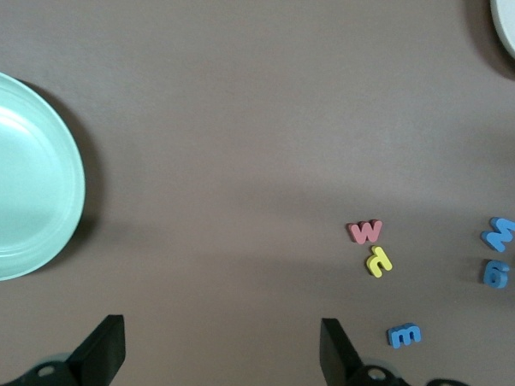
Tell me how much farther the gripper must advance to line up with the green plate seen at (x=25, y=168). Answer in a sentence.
The fingertips would draw even with the green plate after a forward move of 163 mm.

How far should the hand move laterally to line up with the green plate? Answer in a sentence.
Laterally, the green plate lies away from the gripper tips by 202 mm to the left.

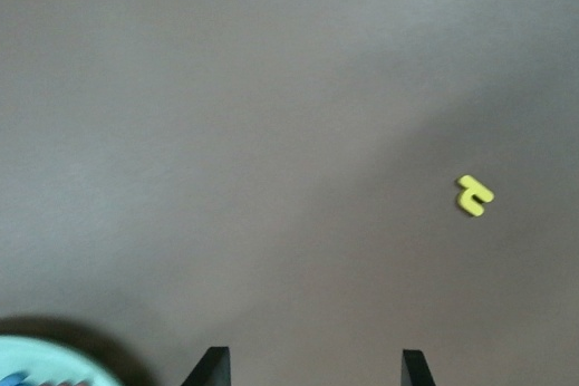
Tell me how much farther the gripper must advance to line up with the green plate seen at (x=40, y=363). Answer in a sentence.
The fingertips would draw even with the green plate after a forward move of 172 mm.

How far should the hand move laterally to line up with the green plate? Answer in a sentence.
Laterally, the green plate lies away from the gripper tips by 231 mm to the left.

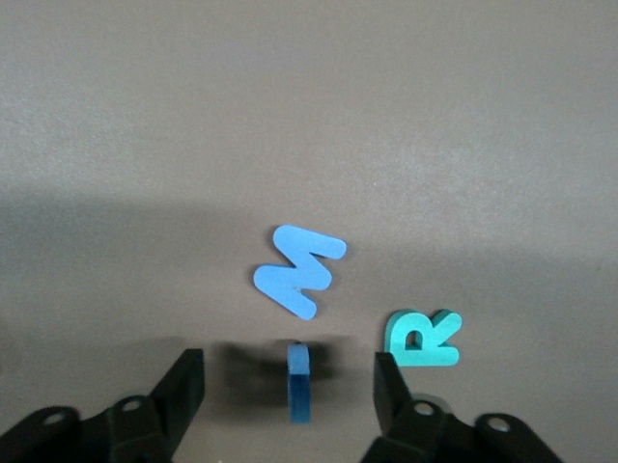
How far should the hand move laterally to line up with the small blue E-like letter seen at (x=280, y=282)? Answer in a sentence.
Laterally, the small blue E-like letter seen at (x=280, y=282) lies away from the gripper tips by 3 mm to the left.

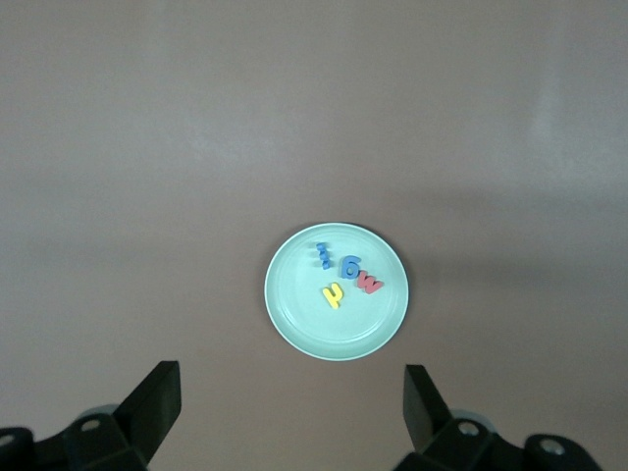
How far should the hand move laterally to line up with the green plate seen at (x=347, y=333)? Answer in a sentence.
Laterally, the green plate lies away from the gripper tips by 55 mm to the right.

